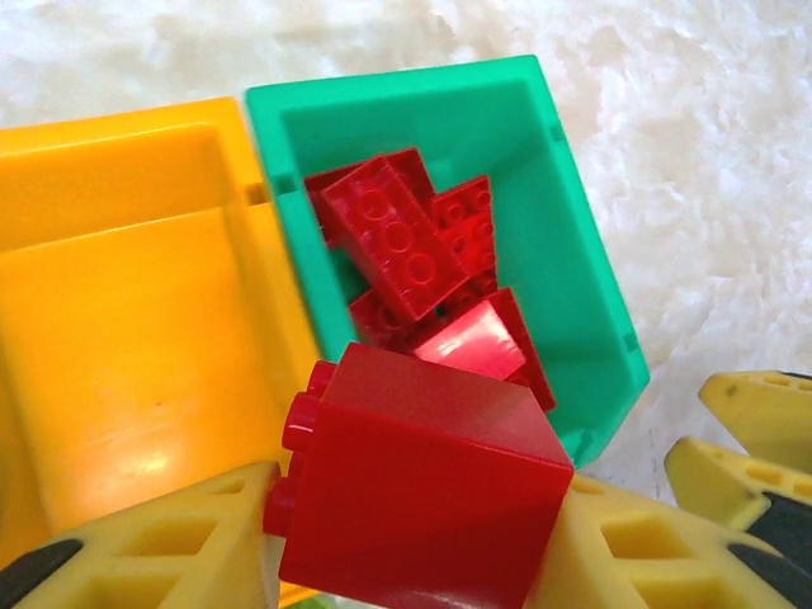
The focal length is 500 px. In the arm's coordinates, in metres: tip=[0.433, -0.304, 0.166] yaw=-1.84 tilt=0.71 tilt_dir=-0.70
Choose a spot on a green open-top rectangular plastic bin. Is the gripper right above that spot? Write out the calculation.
Green open-top rectangular plastic bin: at (577, 267)
Spot straight below the gripper: (401, 490)
Offset right in the picture ≈ 0.102 m
Offset up in the picture ≈ 0.072 m
Picture right, in the arm's axes = (cos(yaw), sin(yaw)) = (cos(-1.84), sin(-1.84)) = (-0.266, -0.964)
Picture up, in the arm's axes = (-sin(yaw), cos(yaw)) = (0.964, -0.266)
Move = offset right × picture right + offset up × picture up = 0.102 × (-0.266, -0.964) + 0.072 × (0.964, -0.266) = (0.042, -0.117) m
Target = tip + move = (0.433, -0.304) + (0.042, -0.117) = (0.475, -0.421) m
Distance to move = √(0.042² + (-0.117)²) = 0.124 m
Lined up (within 0.02 m)? 0.124 ≥ 0.02, so no
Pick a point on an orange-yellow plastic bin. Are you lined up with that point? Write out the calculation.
Orange-yellow plastic bin: at (128, 319)
Spot straight below the gripper: (401, 490)
Offset right in the picture ≈ -0.073 m
Offset up in the picture ≈ 0.050 m
Picture right, in the arm's axes = (cos(yaw), sin(yaw)) = (cos(-1.84), sin(-1.84)) = (-0.266, -0.964)
Picture up, in the arm's axes = (-sin(yaw), cos(yaw)) = (0.964, -0.266)
Move = offset right × picture right + offset up × picture up = -0.073 × (-0.266, -0.964) + 0.050 × (0.964, -0.266) = (0.068, 0.057) m
Target = tip + move = (0.433, -0.304) + (0.068, 0.057) = (0.501, -0.247) m
Distance to move = √(0.068² + 0.057²) = 0.089 m
Lined up (within 0.02 m)? 0.089 ≥ 0.02, so no
